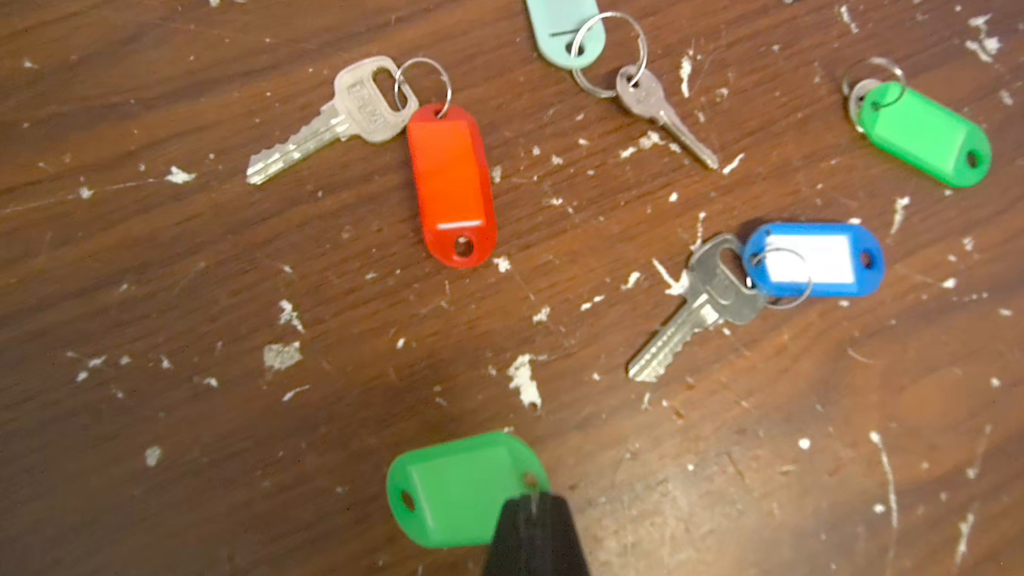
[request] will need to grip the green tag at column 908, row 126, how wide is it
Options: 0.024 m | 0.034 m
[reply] 0.024 m
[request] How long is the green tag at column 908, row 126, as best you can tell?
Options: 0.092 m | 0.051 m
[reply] 0.051 m
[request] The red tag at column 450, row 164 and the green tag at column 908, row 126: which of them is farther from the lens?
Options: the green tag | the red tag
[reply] the green tag
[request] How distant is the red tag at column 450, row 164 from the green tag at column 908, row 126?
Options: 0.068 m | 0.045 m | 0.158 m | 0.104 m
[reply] 0.158 m
